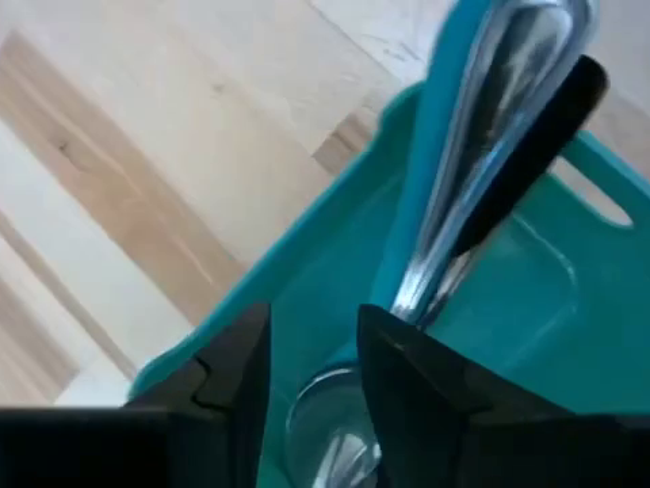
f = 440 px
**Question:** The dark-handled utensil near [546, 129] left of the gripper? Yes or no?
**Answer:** no

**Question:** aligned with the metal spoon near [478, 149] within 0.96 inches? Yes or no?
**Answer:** no

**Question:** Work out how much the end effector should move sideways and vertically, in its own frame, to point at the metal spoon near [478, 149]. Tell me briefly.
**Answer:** You'd move 1.5 inches to the right and 1.6 inches up.

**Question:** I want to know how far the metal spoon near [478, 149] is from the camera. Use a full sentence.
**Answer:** The camera is separated from the metal spoon near [478, 149] by 4.2 inches.

